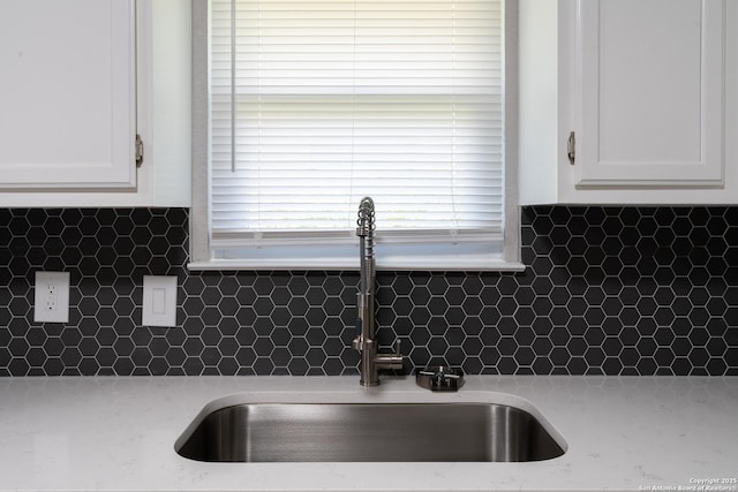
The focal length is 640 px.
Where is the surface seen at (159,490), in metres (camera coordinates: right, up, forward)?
(-0.33, -0.38, 1.00)

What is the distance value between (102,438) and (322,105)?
1.01 metres

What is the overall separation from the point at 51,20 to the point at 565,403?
1431mm

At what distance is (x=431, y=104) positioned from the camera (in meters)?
1.77

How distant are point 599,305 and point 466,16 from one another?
878 mm

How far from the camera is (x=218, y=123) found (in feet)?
5.80

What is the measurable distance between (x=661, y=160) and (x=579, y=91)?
9.2 inches

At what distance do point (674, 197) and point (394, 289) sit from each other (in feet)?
2.37

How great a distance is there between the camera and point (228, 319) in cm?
173

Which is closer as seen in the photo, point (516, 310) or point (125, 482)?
point (125, 482)

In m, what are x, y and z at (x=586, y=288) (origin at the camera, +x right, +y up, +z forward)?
(0.59, -0.12, 1.74)

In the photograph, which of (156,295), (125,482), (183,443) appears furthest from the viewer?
(156,295)

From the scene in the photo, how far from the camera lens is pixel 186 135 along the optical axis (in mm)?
1696

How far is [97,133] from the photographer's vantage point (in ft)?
4.56

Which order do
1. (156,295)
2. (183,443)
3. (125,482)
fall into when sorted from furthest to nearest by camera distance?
(156,295)
(183,443)
(125,482)

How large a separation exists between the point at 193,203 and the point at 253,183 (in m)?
0.17

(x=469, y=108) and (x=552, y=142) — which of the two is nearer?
(x=552, y=142)

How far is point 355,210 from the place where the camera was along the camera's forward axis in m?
1.77

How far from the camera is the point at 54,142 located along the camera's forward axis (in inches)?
54.8

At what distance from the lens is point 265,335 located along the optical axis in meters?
1.73

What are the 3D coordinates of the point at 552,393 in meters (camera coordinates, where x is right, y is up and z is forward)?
(0.45, -0.36, 1.56)

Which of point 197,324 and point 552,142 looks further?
point 197,324

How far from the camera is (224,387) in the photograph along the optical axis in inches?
63.7
